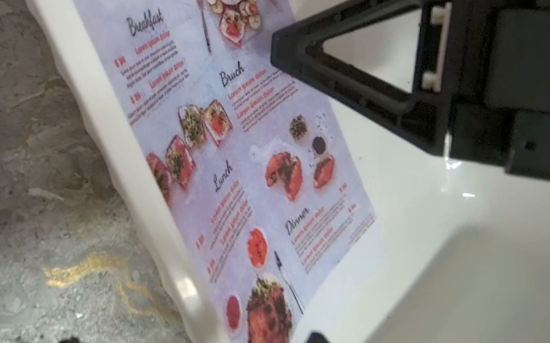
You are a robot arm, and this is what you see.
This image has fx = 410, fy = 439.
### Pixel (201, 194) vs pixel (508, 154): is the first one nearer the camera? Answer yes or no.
no

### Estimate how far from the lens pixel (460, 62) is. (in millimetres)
142 millimeters

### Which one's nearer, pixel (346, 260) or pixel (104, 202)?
pixel (104, 202)

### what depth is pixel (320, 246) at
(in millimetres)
234 millimeters

